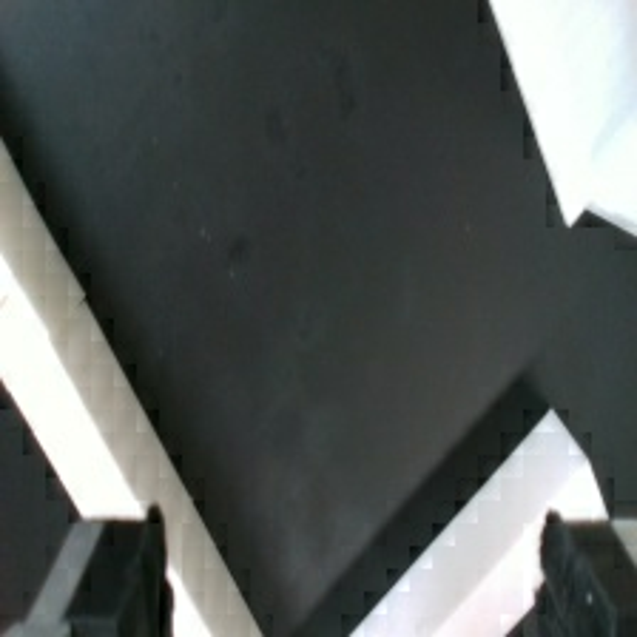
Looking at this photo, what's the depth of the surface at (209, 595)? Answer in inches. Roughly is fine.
~8 in.
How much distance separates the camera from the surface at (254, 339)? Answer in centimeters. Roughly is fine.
~20 cm.
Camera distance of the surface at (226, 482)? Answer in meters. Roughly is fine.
~0.21 m.
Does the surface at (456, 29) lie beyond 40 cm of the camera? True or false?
False.
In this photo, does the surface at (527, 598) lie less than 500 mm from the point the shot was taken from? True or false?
True.
